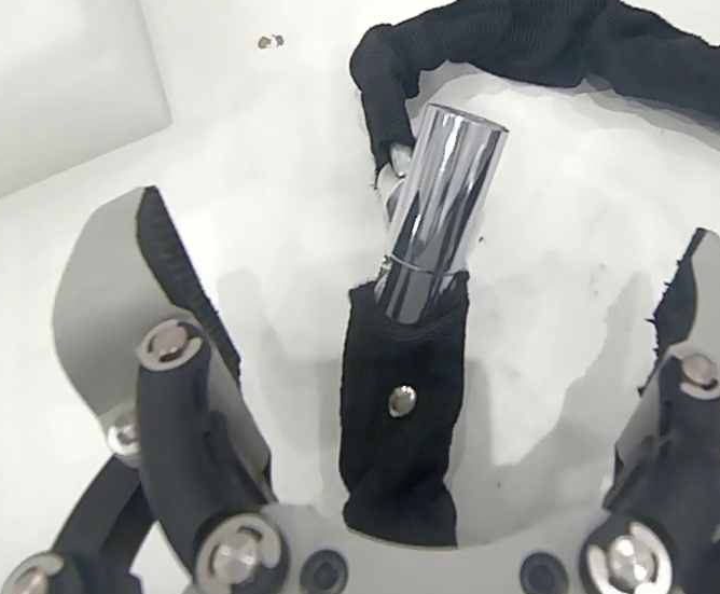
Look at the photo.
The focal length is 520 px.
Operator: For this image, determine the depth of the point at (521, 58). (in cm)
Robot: 15.0
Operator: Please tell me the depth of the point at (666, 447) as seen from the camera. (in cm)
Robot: 7.3
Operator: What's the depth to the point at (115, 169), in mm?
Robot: 176
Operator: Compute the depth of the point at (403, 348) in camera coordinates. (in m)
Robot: 0.116
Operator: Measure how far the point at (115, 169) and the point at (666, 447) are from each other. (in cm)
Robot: 17.4
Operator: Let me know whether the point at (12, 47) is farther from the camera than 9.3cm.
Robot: yes
